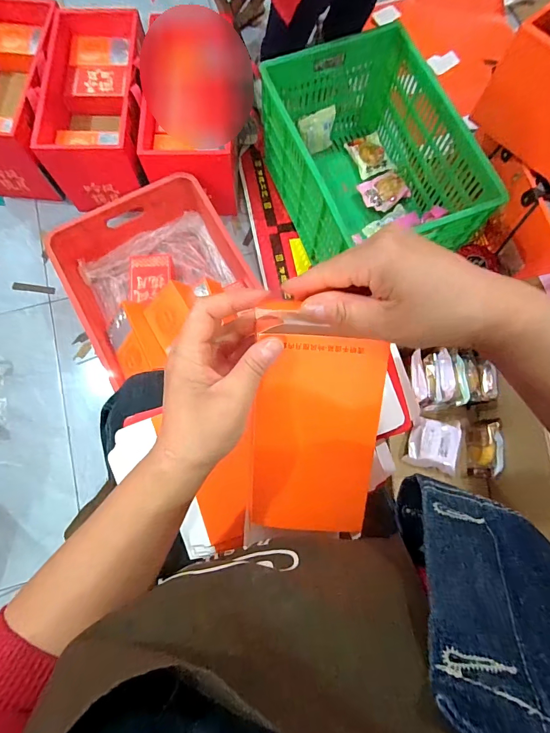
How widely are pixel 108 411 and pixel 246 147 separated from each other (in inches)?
34.74

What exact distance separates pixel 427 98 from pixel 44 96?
0.839m

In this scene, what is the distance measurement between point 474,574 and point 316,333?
165 millimetres

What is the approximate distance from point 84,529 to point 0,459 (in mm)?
724

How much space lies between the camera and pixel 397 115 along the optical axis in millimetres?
927

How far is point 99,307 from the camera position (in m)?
0.864

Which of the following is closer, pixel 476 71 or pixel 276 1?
pixel 276 1

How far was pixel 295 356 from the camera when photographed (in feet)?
0.872

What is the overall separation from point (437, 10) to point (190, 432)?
1.597 m

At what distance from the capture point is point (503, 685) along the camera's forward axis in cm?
14.7

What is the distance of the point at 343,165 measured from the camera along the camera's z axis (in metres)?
0.999

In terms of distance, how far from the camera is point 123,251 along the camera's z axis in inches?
34.92

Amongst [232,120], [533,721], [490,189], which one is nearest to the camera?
[533,721]

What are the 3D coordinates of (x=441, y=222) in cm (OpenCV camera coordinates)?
(33.7, -29.1, 75.6)

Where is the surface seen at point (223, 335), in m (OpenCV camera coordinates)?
(-0.039, -0.024, 0.288)

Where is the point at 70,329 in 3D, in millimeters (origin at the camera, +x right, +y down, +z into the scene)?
(-489, -88, 892)

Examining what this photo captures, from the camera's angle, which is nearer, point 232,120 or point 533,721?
point 533,721

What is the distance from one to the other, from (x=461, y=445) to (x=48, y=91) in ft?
3.996

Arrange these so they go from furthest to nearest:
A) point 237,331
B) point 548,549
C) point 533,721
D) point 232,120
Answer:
point 232,120 > point 237,331 > point 548,549 > point 533,721

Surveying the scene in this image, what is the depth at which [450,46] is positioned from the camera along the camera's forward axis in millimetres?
1160

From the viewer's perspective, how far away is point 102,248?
2.789 feet

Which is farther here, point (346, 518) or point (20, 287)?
point (20, 287)

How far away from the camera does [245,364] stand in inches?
9.88
